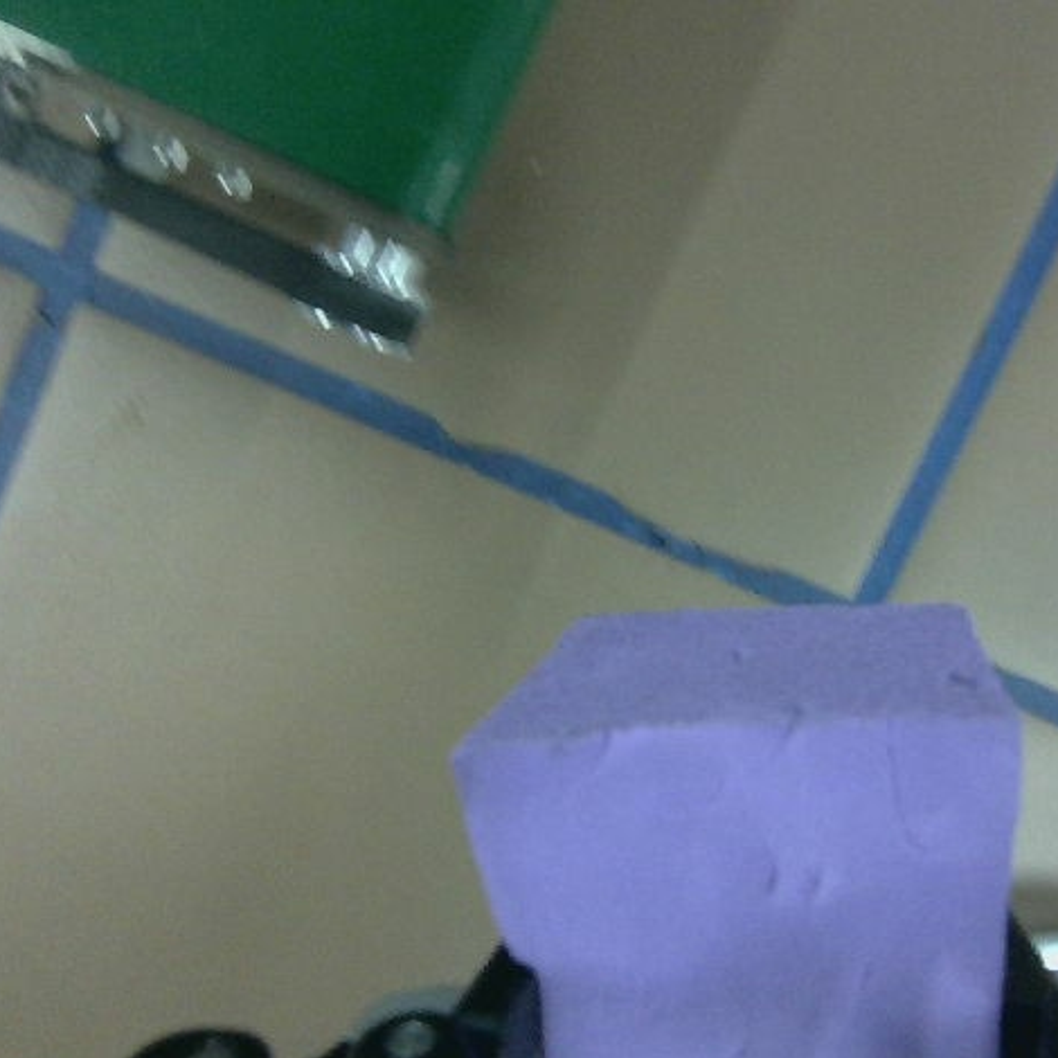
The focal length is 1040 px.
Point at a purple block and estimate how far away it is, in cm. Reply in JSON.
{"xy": [746, 847], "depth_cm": 11.6}
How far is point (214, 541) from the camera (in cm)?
29.8
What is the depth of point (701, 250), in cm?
29.5
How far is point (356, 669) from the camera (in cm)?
30.8
